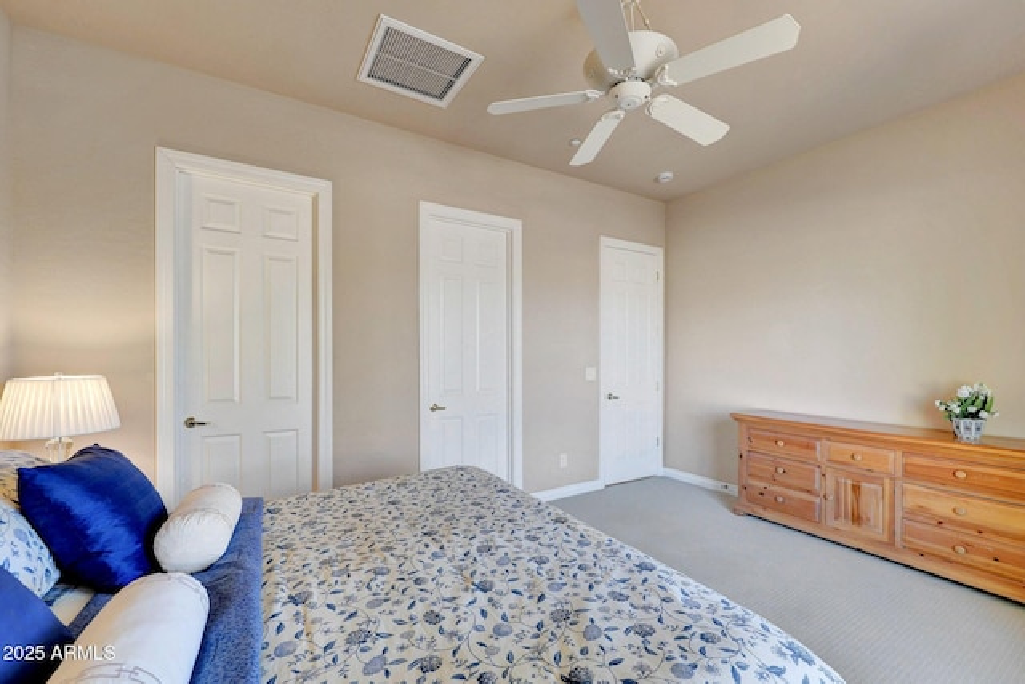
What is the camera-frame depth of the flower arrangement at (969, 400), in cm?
242.2
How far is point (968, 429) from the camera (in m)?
2.37
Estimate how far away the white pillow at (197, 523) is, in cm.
119.6
